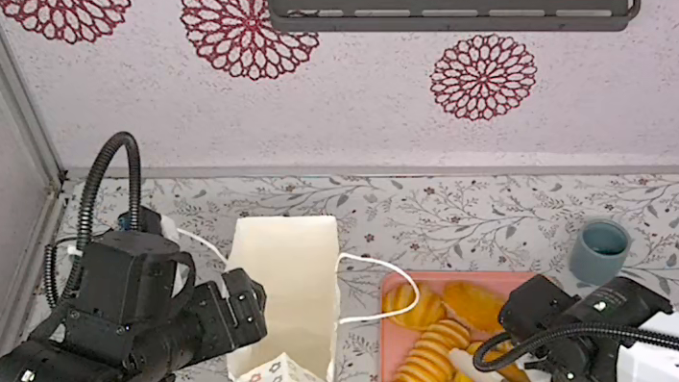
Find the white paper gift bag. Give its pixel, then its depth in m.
(285, 372), 0.724 m
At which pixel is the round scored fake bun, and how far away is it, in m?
(423, 306), 1.014 m
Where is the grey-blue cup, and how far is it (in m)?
(597, 257), 1.048 m
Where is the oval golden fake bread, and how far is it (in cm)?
(461, 296), 102.1 cm
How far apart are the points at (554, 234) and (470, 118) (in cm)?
24.3
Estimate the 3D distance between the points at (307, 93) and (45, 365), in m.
0.77
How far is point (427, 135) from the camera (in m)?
1.24
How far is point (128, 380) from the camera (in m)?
0.49
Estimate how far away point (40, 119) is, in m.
1.19
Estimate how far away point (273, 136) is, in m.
1.23
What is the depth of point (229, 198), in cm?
120.2
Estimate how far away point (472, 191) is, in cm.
122.3
